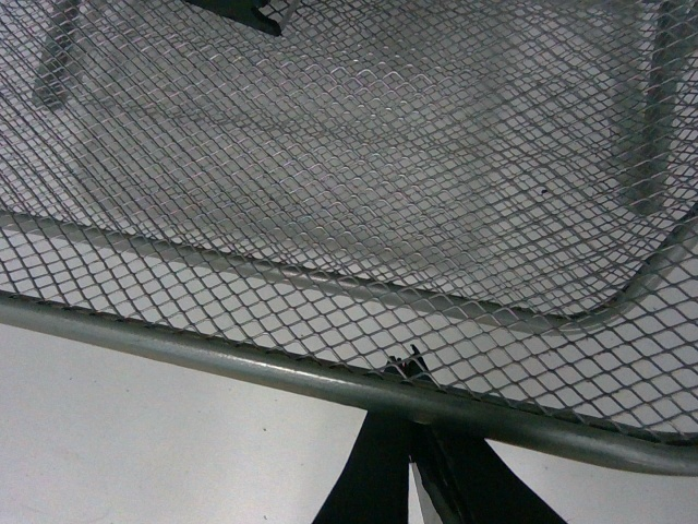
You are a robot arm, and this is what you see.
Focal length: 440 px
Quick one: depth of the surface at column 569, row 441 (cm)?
I'd say 7.2 centimetres.
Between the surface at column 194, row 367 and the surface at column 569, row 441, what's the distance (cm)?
About 6.6 centimetres apart.
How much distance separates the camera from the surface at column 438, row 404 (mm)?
Looks like 75 millimetres.
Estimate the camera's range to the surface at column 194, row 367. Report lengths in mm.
It's 79 millimetres away.
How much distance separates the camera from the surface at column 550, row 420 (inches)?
The surface at column 550, row 420 sits about 2.9 inches away.
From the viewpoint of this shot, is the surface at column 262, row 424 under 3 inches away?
nope
